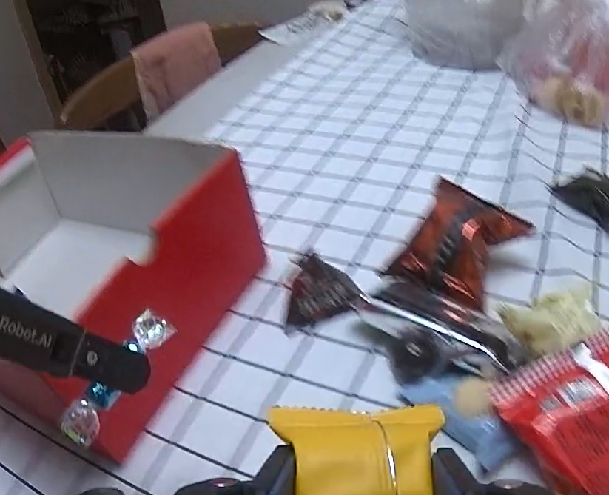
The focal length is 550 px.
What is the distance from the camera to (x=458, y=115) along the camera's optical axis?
61.3 cm

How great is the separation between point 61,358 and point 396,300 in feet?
0.837

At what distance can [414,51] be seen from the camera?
2.556 feet

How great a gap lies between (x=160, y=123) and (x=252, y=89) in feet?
0.448

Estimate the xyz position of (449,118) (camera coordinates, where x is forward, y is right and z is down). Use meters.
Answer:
(0.608, 0.162, -0.151)

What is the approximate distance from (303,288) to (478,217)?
0.136 m

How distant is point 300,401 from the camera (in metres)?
0.349

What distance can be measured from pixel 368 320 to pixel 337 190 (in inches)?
7.53

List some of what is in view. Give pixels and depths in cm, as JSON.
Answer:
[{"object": "yellow snack packet", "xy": [360, 471], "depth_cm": 13.1}]

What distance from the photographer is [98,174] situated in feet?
1.641

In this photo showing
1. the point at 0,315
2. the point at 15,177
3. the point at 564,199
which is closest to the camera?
the point at 0,315

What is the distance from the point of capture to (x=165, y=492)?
311 millimetres

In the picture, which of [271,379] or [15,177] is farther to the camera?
[15,177]

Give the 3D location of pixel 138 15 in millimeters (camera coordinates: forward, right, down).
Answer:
(2923, -986, -1372)

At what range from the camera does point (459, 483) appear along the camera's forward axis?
0.102m

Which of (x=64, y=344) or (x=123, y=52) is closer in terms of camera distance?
(x=64, y=344)

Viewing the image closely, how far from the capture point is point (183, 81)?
96.8 cm

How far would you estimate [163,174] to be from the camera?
0.460 m
